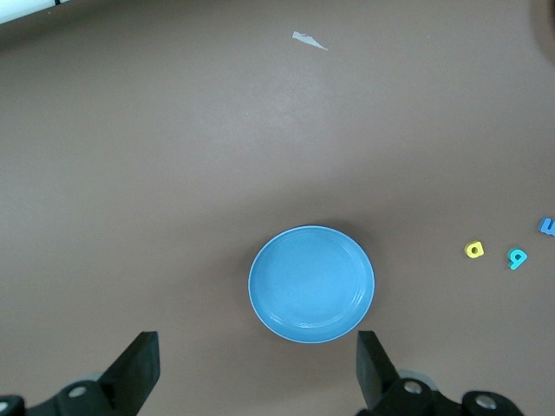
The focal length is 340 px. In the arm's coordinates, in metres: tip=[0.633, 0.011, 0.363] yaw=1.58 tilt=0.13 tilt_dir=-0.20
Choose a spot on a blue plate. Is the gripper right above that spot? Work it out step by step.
Blue plate: at (310, 277)
Spot straight below the gripper: (279, 200)
Offset right in the image ≈ 0.048 m
Offset up in the image ≈ -0.125 m
Image right, in the arm's axes = (cos(yaw), sin(yaw)) = (cos(1.58), sin(1.58)) = (-0.009, 1.000)
Image up, in the arm's axes = (-sin(yaw), cos(yaw)) = (-1.000, -0.009)
Move = offset right * image right + offset up * image up = 0.048 * (-0.009, 1.000) + (-0.125) * (-1.000, -0.009) = (0.125, 0.049) m
New position = tip + move = (0.633, 0.011) + (0.125, 0.049) = (0.758, 0.060) m
Distance to move = sqrt(0.125^2 + 0.049^2) = 0.134 m
Lined up (within 0.02 m)? 0.134 >= 0.02, so no
